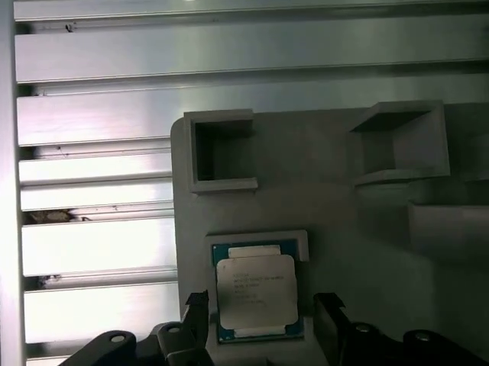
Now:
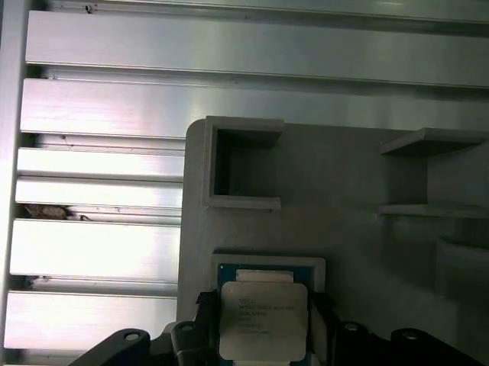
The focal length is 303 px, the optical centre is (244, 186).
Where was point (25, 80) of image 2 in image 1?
[18, 99]
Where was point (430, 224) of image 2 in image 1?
[400, 190]
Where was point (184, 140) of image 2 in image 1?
[169, 138]
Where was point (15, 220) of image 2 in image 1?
[22, 227]
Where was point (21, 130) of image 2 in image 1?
[19, 144]
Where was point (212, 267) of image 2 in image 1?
[206, 248]
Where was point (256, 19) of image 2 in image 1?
[223, 21]
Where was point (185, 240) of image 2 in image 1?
[179, 228]
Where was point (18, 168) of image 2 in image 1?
[21, 180]
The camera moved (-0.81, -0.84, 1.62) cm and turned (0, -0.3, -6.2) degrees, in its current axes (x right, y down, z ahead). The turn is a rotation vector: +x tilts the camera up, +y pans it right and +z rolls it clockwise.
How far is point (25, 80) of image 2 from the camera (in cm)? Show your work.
Match in image 1: (18, 99)
Lens distortion: small
With the camera's turn undone = (18, 99) rotated by (0, 0.3, 6.2) degrees = (31, 76)
Disparity in x = 31 - 25 = 6 px, too small to triangulate
Depth ~ 17.0 cm
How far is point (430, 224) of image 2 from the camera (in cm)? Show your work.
Match in image 1: (400, 190)
Lens distortion: small
With the camera's turn undone = (400, 190) rotated by (0, 0.3, 6.2) degrees = (401, 207)
Disparity in x = 401 - 430 = -29 px
Pixels from centre = 401 - 244 = 157 px
Depth = (focal length * move right - pixels from centre * move ahead) / disparity = (303 * (-0.81) - 157 * 1.62) / (-29) = (-245.43 - 254.34) / (-29) = -499.77 / (-29) = 17.2 cm
